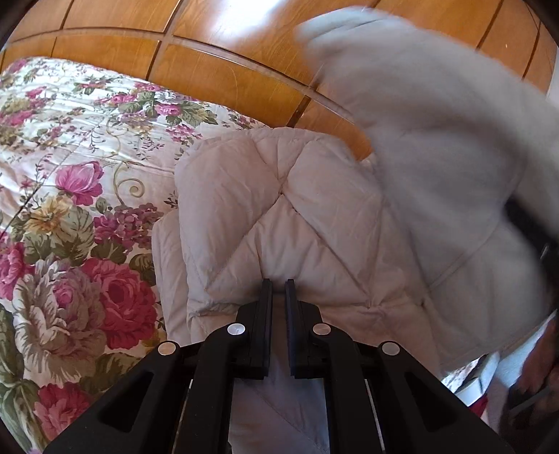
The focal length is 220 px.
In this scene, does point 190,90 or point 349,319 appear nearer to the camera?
point 349,319

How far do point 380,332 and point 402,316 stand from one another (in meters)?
0.018

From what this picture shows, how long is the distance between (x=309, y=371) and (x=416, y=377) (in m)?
0.036

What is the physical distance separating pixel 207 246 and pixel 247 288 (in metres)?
0.028

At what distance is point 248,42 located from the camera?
15.03 inches

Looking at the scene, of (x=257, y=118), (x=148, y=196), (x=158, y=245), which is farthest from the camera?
(x=257, y=118)

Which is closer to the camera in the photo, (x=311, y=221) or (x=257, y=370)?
(x=257, y=370)

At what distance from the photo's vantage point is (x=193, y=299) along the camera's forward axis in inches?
4.12

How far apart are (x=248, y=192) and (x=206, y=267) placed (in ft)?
0.161

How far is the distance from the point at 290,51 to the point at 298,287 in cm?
53.6

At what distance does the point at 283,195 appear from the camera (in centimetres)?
13.8

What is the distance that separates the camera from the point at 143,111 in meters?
0.293

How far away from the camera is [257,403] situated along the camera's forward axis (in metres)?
0.069

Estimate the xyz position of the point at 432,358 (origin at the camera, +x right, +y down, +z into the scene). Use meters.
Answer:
(0.094, 0.079, 0.094)

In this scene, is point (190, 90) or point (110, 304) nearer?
point (110, 304)

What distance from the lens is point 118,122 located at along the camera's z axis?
244mm

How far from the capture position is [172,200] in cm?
19.8

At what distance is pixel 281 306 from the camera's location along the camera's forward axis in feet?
0.346

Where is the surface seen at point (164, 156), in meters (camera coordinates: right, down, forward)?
(-0.141, -0.086, 0.239)

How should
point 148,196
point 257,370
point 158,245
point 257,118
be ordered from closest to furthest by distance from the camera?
1. point 257,370
2. point 158,245
3. point 148,196
4. point 257,118

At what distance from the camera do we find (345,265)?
0.117 metres

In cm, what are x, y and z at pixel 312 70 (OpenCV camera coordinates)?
(8.2, -38.6, 44.8)

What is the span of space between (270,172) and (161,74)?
19.56 inches
